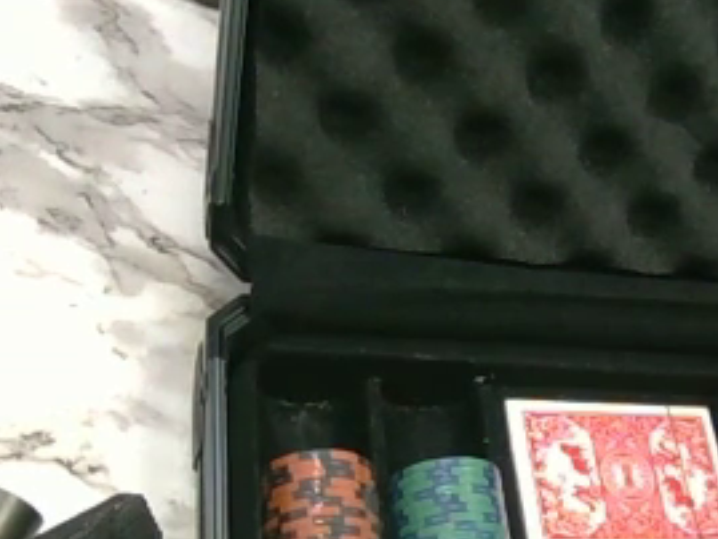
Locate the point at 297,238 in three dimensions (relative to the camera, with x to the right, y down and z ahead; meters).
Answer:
(-0.021, -0.010, 0.379)

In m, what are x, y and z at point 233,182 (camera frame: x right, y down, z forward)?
(-0.041, -0.028, 0.366)

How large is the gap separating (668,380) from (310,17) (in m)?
0.192

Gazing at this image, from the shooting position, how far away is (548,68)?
0.390m

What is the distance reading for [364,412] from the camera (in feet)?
1.252

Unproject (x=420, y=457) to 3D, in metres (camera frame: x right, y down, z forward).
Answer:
(0.023, 0.069, 0.383)

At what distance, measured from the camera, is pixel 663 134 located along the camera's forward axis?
15.96 inches

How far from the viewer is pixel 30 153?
17.62 inches

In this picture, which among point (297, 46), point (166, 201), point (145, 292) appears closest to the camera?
point (297, 46)

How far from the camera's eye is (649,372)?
0.402 meters

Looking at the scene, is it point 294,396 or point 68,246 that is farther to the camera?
point 68,246

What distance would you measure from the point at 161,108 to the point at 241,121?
12.5cm

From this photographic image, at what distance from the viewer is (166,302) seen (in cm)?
41.8

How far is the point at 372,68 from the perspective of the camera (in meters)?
0.376

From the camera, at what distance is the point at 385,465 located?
367mm

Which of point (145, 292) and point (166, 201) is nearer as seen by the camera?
point (145, 292)

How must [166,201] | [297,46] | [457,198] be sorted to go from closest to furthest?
[297,46]
[457,198]
[166,201]

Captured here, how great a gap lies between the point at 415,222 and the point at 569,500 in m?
0.118

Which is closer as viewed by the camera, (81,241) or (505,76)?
(505,76)

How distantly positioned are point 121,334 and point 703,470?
230 mm

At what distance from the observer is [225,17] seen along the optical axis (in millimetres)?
353

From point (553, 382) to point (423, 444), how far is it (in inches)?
2.26

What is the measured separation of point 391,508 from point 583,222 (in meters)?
0.136
